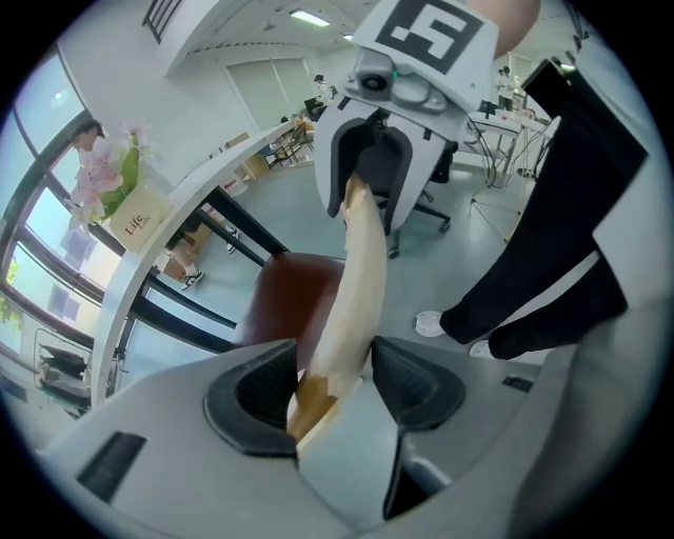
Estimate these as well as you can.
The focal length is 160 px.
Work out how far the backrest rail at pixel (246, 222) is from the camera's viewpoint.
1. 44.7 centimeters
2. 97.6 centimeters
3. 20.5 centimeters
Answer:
1. 44.7 centimeters
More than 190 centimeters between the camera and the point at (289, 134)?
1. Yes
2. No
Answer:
1. Yes
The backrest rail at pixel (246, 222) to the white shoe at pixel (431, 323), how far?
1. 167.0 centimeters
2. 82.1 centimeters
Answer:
2. 82.1 centimeters
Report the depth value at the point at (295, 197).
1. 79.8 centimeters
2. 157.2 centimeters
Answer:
2. 157.2 centimeters
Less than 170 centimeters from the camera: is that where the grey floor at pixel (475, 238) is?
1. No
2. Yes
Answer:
2. Yes
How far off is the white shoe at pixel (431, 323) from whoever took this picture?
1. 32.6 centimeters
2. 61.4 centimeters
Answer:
2. 61.4 centimeters
